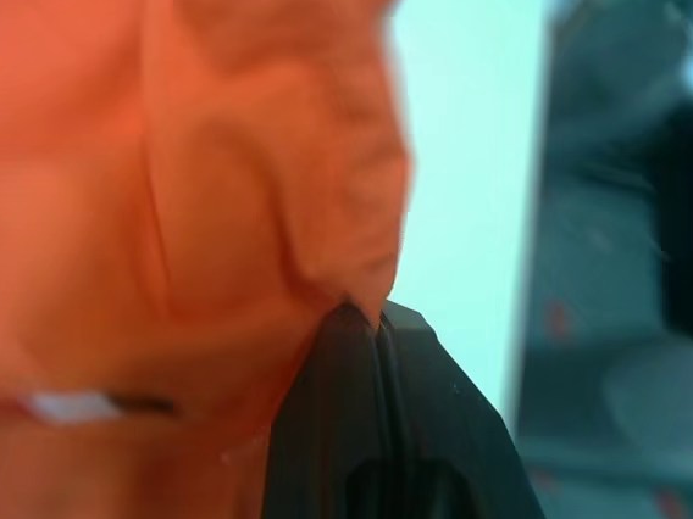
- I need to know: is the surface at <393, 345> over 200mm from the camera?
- No.
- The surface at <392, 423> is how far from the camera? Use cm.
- 6.4cm.
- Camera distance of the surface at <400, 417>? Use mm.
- 64mm.
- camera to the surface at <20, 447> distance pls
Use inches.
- 4.1in.
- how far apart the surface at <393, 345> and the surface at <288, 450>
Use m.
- 0.023m.
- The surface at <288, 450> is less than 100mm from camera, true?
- Yes.
